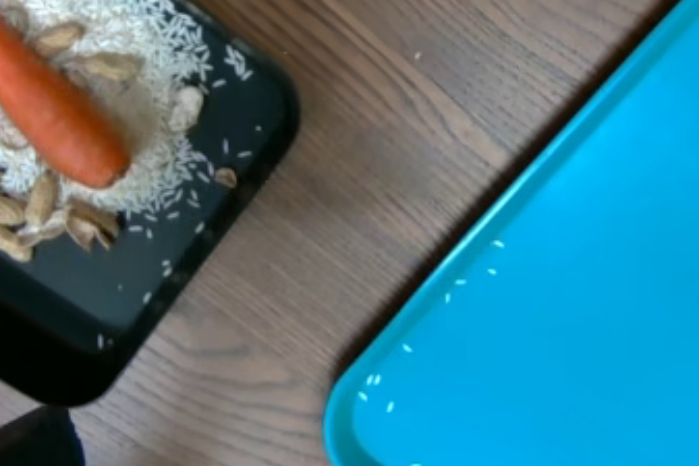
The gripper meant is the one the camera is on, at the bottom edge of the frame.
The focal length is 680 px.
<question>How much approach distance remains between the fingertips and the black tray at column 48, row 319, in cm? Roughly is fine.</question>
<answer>20</answer>
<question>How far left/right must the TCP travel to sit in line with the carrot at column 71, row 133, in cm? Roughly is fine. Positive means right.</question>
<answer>-14</answer>
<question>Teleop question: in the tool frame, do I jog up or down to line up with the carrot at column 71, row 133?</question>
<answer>down</answer>
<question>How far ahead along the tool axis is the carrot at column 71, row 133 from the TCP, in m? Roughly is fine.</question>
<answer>0.19</answer>
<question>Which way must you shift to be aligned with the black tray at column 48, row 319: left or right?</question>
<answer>left</answer>
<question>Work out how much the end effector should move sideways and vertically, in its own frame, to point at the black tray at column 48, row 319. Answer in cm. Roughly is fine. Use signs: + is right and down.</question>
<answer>-17, 12</answer>
